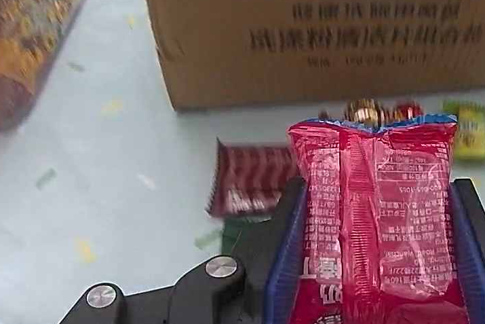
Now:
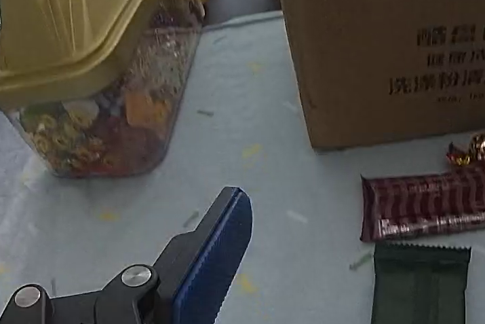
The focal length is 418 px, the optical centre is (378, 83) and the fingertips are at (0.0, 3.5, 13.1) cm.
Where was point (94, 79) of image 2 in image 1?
out of view
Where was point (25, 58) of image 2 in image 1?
out of view
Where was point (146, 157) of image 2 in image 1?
[12, 111]
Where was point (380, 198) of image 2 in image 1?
[236, 167]
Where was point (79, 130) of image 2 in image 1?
out of view
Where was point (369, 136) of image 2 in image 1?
[229, 97]
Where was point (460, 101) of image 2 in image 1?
[333, 65]
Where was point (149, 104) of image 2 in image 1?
[16, 52]
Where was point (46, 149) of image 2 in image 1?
out of view
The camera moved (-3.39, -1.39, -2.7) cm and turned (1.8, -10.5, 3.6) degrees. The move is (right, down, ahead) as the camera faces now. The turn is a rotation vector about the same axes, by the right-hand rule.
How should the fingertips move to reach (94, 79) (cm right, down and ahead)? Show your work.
In image 1: out of view, so can't triangulate
Estimated depth ≈ 19.9 cm
Right of the camera ≈ -16.2 cm
Down from the camera ≈ -0.3 cm
Offset = (right, down, depth) - fingertips = (-16.2, -0.3, 19.9) - (0.0, 3.5, 13.1) = (-16.2, -3.8, 6.8) cm
Would closing now pinch that exact spot? no
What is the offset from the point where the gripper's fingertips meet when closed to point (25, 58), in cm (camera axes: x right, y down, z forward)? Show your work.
In image 1: out of view, so can't triangulate
Estimated depth ≈ 19.0 cm
Right of the camera ≈ -21.9 cm
Down from the camera ≈ -1.6 cm
Offset = (right, down, depth) - fingertips = (-21.9, -1.6, 19.0) - (0.0, 3.5, 13.1) = (-21.9, -5.1, 5.9) cm
Would closing now pinch that exact spot? no
